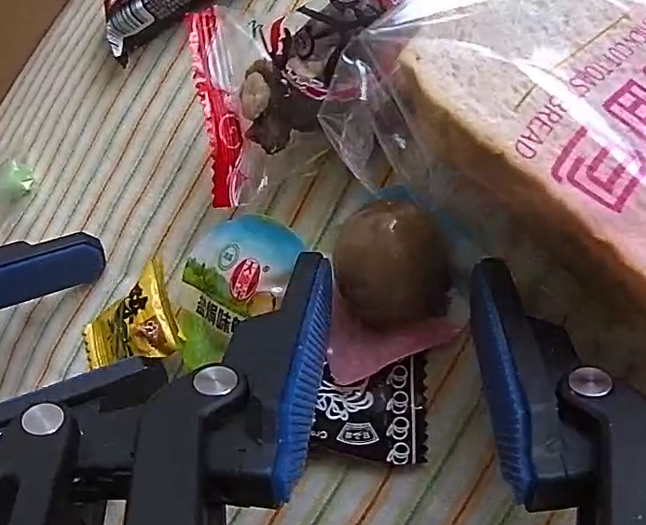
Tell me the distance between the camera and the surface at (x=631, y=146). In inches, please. ~3.1 inches.
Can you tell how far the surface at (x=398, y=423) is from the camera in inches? ~4.9 inches.
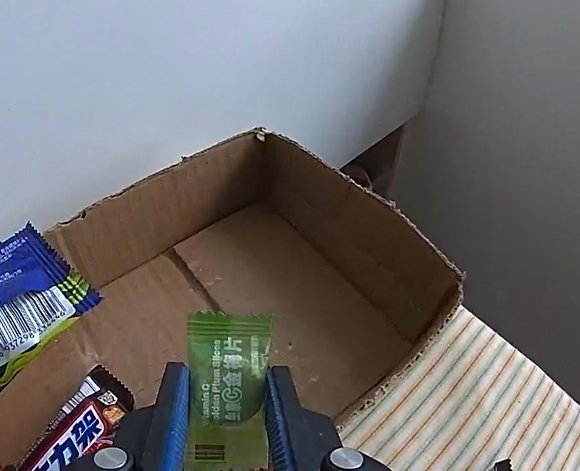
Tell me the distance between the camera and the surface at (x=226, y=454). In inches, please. ~4.4 inches.
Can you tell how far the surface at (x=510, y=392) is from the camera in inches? ~8.7 inches.
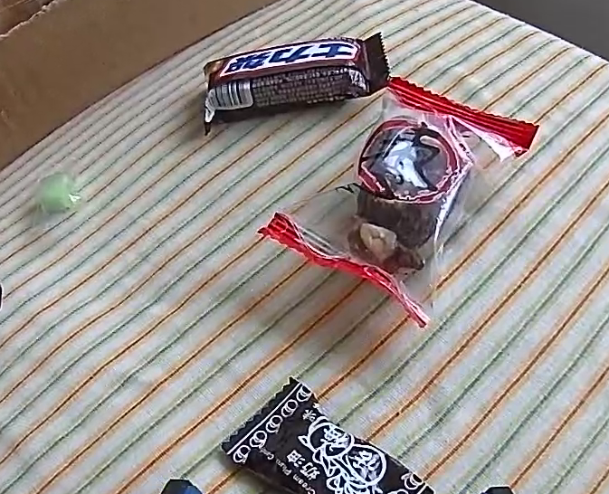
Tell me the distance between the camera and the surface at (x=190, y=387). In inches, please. ~6.2 inches.
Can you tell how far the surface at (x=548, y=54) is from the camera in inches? ~8.9 inches.
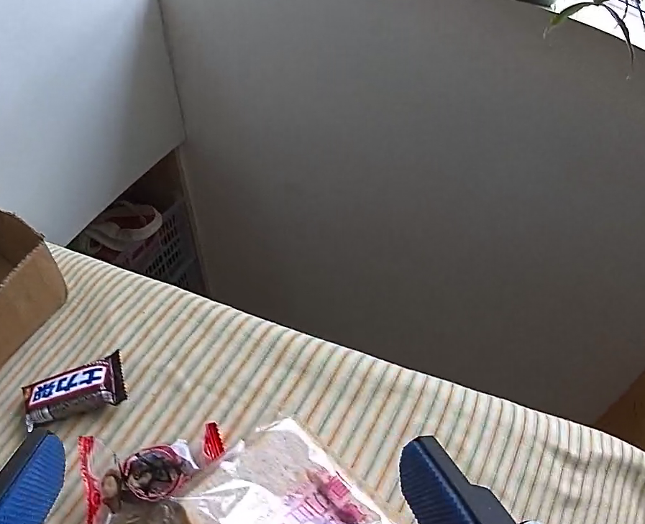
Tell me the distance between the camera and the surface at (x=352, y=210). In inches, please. ~29.0 inches.
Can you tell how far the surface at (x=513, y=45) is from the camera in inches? ~18.6 inches.
